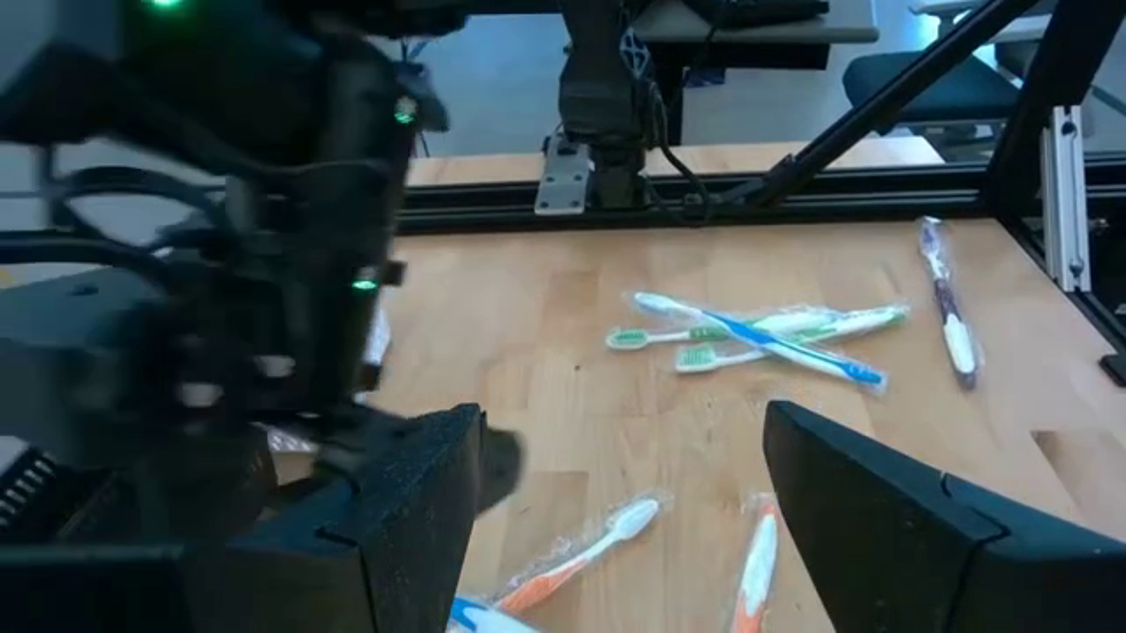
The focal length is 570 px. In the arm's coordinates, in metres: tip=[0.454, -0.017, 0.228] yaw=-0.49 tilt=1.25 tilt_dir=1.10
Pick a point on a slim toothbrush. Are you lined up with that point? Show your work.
Slim toothbrush: at (636, 516)
Spot straight below the gripper: below the picture
Error right in the picture ≈ 0.013 m
Error up in the picture ≈ 0.119 m
Picture right, in the arm's axes = (cos(yaw), sin(yaw)) = (cos(-0.49), sin(-0.49)) = (0.882, -0.471)
Picture up, in the arm's axes = (-sin(yaw), cos(yaw)) = (0.471, 0.882)
Move = error right × picture right + error up × picture up = 0.013 × (0.882, -0.471) + 0.119 × (0.471, 0.882) = (0.068, 0.099) m
New position = tip + move = (0.454, -0.017) + (0.068, 0.099) = (0.522, 0.082) m
Distance to move = √(0.068² + 0.099²) = 0.120 m
Lined up (within 0.02 m)? 0.120 ≥ 0.02, so no
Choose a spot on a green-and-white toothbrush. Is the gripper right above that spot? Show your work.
Green-and-white toothbrush: at (630, 340)
Spot straight below the gripper: below the picture
Error right in the picture ≈ 0.022 m
Error up in the picture ≈ 0.273 m
Picture right, in the arm's axes = (cos(yaw), sin(yaw)) = (cos(-0.49), sin(-0.49)) = (0.882, -0.471)
Picture up, in the arm's axes = (-sin(yaw), cos(yaw)) = (0.471, 0.882)
Move = error right × picture right + error up × picture up = 0.022 × (0.882, -0.471) + 0.273 × (0.471, 0.882) = (0.148, 0.230) m
New position = tip + move = (0.454, -0.017) + (0.148, 0.230) = (0.602, 0.213) m
Distance to move = √(0.148² + 0.230²) = 0.274 m
Lined up (within 0.02 m)? 0.274 ≥ 0.02, so no
